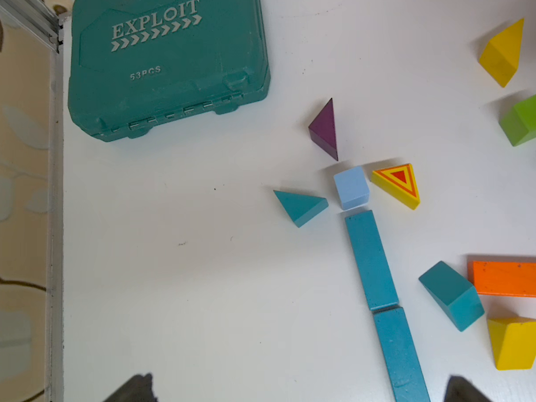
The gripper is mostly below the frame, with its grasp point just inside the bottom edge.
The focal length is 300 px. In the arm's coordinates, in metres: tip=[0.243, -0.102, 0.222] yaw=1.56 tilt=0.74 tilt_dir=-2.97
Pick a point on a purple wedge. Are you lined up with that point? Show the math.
Purple wedge: at (325, 128)
Going straight down, the gripper lands at: (332, 333)
Offset right in the image ≈ 0.001 m
Offset up in the image ≈ 0.196 m
Image right, in the arm's axes = (cos(yaw), sin(yaw)) = (cos(1.56), sin(1.56)) = (0.011, 1.000)
Image up, in the arm's axes = (-sin(yaw), cos(yaw)) = (-1.000, 0.011)
Move = offset right × image right + offset up × image up = 0.001 × (0.011, 1.000) + 0.196 × (-1.000, 0.011) = (-0.196, 0.003) m
Target = tip + move = (0.243, -0.102) + (-0.196, 0.003) = (0.047, -0.099) m
Length of the move = √((-0.196)² + 0.003²) = 0.196 m
Lined up (within 0.02 m)? 0.196 ≥ 0.02, so no
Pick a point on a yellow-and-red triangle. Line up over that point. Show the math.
Yellow-and-red triangle: at (401, 181)
Going straight down, the gripper lands at: (332, 333)
Offset right in the image ≈ 0.074 m
Offset up in the image ≈ 0.135 m
Image right, in the arm's axes = (cos(yaw), sin(yaw)) = (cos(1.56), sin(1.56)) = (0.011, 1.000)
Image up, in the arm's axes = (-sin(yaw), cos(yaw)) = (-1.000, 0.011)
Move = offset right × image right + offset up × image up = 0.074 × (0.011, 1.000) + 0.135 × (-1.000, 0.011) = (-0.134, 0.075) m
Target = tip + move = (0.243, -0.102) + (-0.134, 0.075) = (0.109, -0.027) m
Length of the move = √((-0.134)² + 0.075²) = 0.154 m
Already lined up (within 0.02 m)? 0.154 ≥ 0.02, so no
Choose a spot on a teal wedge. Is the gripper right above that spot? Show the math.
Teal wedge: at (300, 204)
Going straight down, the gripper lands at: (332, 333)
Offset right in the image ≈ -0.027 m
Offset up in the image ≈ 0.120 m
Image right, in the arm's axes = (cos(yaw), sin(yaw)) = (cos(1.56), sin(1.56)) = (0.011, 1.000)
Image up, in the arm's axes = (-sin(yaw), cos(yaw)) = (-1.000, 0.011)
Move = offset right × image right + offset up × image up = -0.027 × (0.011, 1.000) + 0.120 × (-1.000, 0.011) = (-0.120, -0.026) m
Target = tip + move = (0.243, -0.102) + (-0.120, -0.026) = (0.123, -0.128) m
Length of the move = √((-0.120)² + (-0.026)²) = 0.123 m
Lined up (within 0.02 m)? 0.123 ≥ 0.02, so no
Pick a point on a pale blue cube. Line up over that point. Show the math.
Pale blue cube: at (351, 187)
Going straight down, the gripper lands at: (332, 333)
Offset right in the image ≈ 0.025 m
Offset up in the image ≈ 0.132 m
Image right, in the arm's axes = (cos(yaw), sin(yaw)) = (cos(1.56), sin(1.56)) = (0.011, 1.000)
Image up, in the arm's axes = (-sin(yaw), cos(yaw)) = (-1.000, 0.011)
Move = offset right × image right + offset up × image up = 0.025 × (0.011, 1.000) + 0.132 × (-1.000, 0.011) = (-0.132, 0.026) m
Target = tip + move = (0.243, -0.102) + (-0.132, 0.026) = (0.111, -0.076) m
Length of the move = √((-0.132)² + 0.026²) = 0.135 m
Already lined up (within 0.02 m)? 0.135 ≥ 0.02, so no
